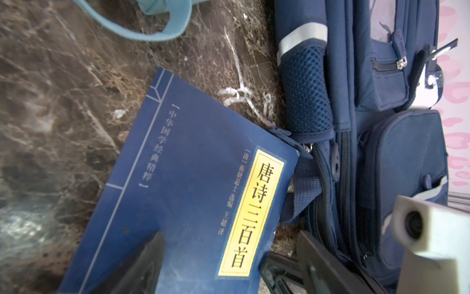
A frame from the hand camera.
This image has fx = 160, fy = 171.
Q: how far are the fingertips from the yellow label at (266, 168)?
A. 40 mm
B. 63 mm
C. 100 mm
D. 25 mm
B
Q: how far are the fingertips from the bag at (363, 123)?
A. 56 mm
B. 100 mm
C. 181 mm
C
Q: how far are the fingertips from the blue book at (198, 183)?
A. 23 mm
B. 38 mm
C. 62 mm
B
